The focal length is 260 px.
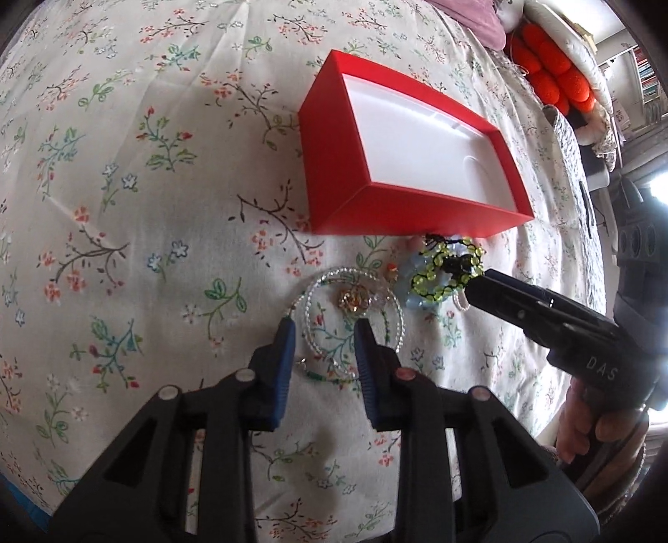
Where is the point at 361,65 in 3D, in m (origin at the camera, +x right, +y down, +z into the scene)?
(0.023, -0.118, 0.119)

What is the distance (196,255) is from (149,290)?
3.0 centimetres

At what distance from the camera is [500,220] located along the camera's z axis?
0.520 feet

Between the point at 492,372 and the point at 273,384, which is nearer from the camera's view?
the point at 273,384

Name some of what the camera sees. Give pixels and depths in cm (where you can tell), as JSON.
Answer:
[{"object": "floral bedspread", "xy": [146, 208], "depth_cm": 10.6}, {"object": "gold charm", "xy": [353, 299], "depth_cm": 14.9}, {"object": "open red box", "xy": [334, 166], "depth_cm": 11.3}, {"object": "orange plush", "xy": [555, 79]}]

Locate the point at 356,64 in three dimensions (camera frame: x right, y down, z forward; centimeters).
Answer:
(2.0, -11.7, 11.8)

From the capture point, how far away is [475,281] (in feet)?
0.43

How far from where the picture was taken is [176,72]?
0.393 ft

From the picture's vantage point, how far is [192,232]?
0.12m

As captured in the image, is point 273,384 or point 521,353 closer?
point 273,384

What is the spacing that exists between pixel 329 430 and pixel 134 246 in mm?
141

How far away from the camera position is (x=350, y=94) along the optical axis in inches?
4.90

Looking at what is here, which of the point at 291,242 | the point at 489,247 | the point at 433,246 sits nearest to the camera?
the point at 291,242

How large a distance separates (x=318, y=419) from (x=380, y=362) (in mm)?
65

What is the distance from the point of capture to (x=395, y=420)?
6.3 centimetres

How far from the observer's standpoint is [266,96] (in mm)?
146

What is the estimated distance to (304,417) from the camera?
4.66 inches

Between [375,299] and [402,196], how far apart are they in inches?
2.82
